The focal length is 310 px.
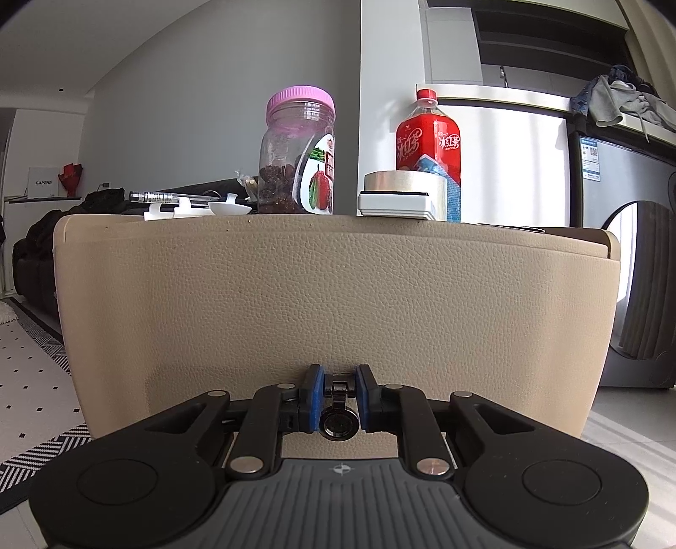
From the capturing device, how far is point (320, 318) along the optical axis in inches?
6.33

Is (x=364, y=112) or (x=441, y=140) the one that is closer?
(x=441, y=140)

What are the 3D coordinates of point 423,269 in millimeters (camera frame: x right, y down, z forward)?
(44, -15, 157)

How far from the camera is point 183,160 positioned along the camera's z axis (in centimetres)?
200.2

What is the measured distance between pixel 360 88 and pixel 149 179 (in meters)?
2.072

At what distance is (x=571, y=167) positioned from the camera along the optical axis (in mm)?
711

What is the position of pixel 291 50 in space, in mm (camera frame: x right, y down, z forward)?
(-301, -1591, 1534)

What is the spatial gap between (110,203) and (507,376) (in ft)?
9.529

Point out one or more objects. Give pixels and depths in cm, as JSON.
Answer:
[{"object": "white box", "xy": [394, 207], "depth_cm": 15.4}, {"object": "small black drawer knob", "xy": [339, 416], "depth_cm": 14.5}]

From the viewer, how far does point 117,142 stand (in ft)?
7.726

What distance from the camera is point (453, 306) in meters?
0.161

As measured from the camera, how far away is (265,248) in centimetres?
15.4

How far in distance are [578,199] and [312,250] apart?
0.957m

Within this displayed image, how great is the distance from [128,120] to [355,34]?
93.50 inches

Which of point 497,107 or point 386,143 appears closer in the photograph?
point 497,107

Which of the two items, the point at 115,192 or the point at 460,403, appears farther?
the point at 115,192

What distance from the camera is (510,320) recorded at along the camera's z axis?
0.164 m

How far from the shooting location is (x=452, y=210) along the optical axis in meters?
0.384
